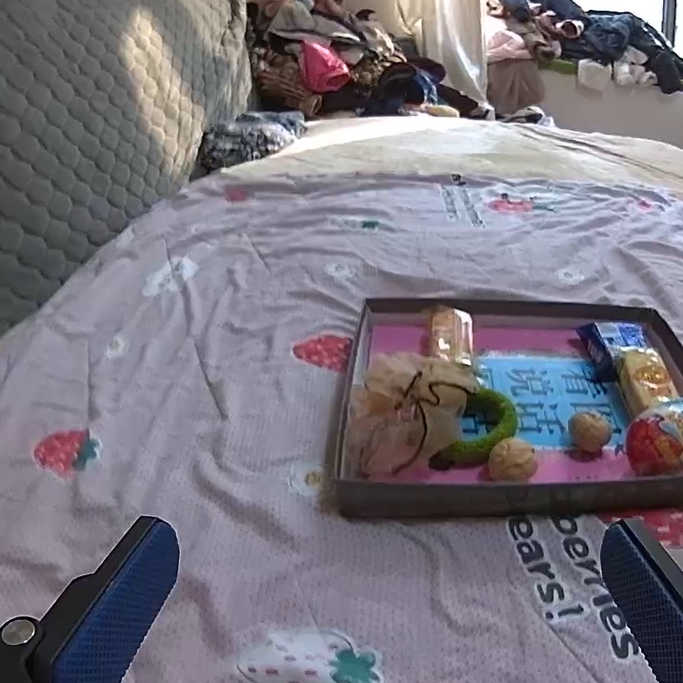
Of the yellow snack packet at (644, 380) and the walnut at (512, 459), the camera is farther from the yellow snack packet.
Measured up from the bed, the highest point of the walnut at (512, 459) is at 0.020 m.
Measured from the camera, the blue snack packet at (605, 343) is 0.440 m away.
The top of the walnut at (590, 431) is 0.019 m above the bed.
